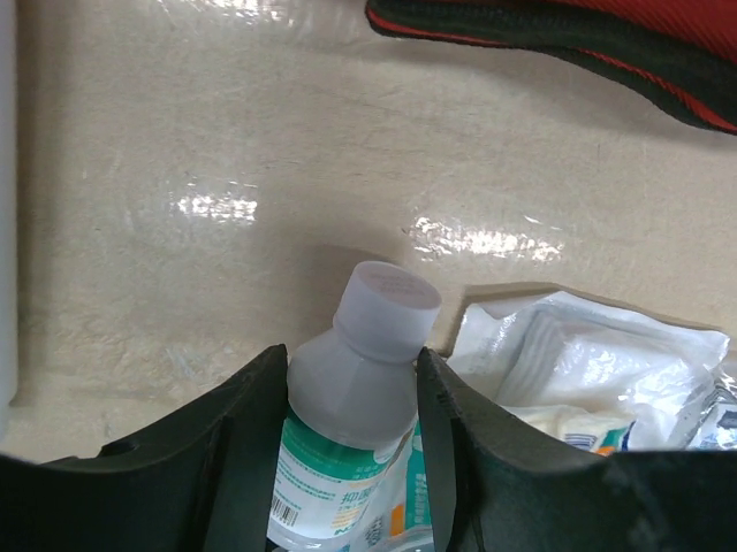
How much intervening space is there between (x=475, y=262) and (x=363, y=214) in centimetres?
4.4

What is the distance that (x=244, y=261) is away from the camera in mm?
155

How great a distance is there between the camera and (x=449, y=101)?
0.138 metres

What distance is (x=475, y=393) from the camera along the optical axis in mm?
100

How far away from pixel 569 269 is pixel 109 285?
0.164m

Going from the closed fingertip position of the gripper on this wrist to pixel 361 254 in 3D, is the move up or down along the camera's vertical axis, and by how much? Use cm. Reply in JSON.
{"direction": "up", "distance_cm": 3.3}

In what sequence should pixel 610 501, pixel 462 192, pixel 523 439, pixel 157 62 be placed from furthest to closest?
pixel 462 192, pixel 157 62, pixel 523 439, pixel 610 501

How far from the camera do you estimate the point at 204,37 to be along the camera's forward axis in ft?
0.412

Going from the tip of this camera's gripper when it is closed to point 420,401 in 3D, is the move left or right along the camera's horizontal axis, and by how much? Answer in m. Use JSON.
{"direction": "right", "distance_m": 0.021}

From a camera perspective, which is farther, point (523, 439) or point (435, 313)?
point (435, 313)

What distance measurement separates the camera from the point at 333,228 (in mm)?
152

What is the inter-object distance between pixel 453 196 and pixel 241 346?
0.312 ft

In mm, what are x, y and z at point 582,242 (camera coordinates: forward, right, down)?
(161, 74, -14)

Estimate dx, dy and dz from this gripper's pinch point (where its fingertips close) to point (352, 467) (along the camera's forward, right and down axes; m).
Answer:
(-0.014, 0.001, 0.032)

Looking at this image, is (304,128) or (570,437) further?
(570,437)

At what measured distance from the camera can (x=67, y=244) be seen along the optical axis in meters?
0.147

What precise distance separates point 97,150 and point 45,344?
78 mm

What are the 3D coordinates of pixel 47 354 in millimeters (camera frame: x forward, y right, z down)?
(164, -122, 28)

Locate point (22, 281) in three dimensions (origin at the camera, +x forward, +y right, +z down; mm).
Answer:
(152, -121, 0)

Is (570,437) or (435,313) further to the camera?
(570,437)

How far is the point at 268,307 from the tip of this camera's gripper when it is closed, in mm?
37

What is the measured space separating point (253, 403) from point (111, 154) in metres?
0.093

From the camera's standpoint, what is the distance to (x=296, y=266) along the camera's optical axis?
15.7cm

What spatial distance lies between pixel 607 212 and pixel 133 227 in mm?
162

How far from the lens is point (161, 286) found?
0.156 metres

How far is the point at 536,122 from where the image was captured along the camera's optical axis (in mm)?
142

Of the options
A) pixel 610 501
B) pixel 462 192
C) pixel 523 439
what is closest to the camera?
pixel 610 501
